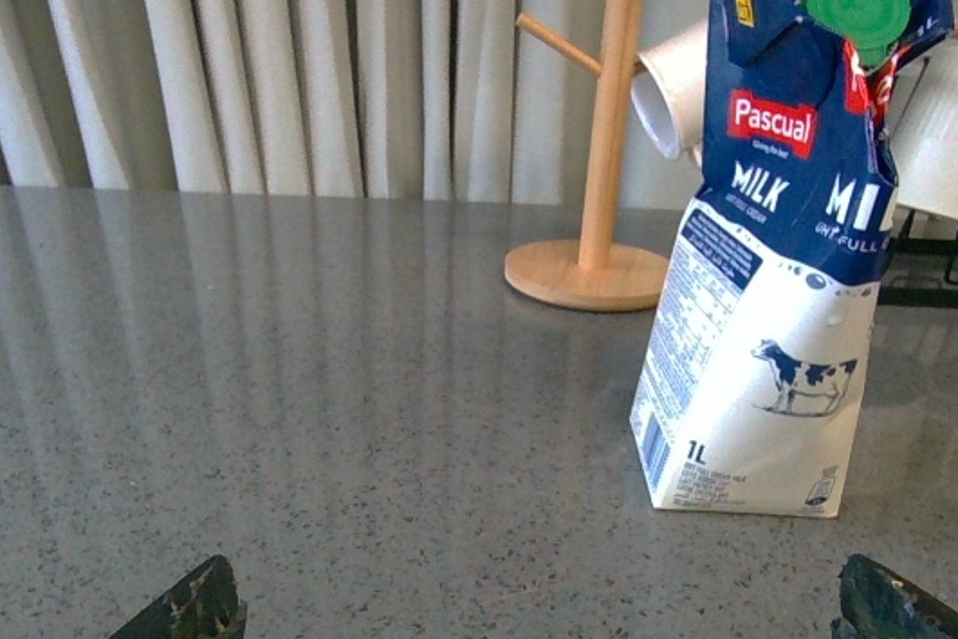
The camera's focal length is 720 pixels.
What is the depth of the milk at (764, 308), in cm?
24.7
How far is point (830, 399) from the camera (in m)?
0.243
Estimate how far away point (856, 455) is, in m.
0.337
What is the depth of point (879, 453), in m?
0.340
